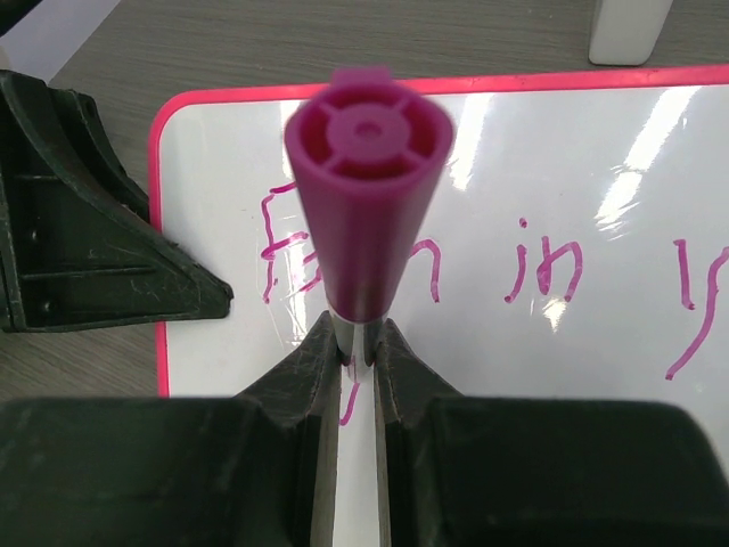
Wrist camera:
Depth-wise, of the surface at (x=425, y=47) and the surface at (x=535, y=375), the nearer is the surface at (x=535, y=375).
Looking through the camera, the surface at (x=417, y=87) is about 171 mm away.
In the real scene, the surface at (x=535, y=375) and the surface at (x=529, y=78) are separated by 111 mm, point to point.
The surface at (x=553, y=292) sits 168 mm from the camera.
